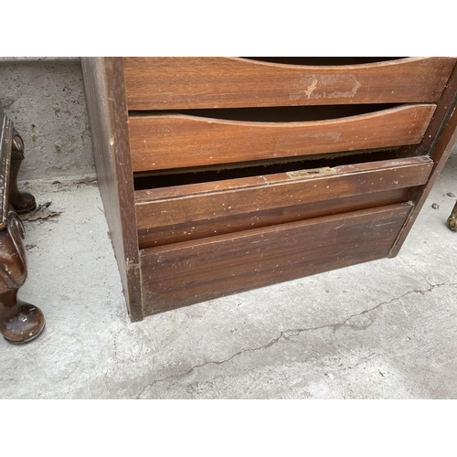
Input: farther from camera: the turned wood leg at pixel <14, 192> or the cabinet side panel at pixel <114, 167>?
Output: The turned wood leg
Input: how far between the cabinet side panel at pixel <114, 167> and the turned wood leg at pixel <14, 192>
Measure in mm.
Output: ~482 mm
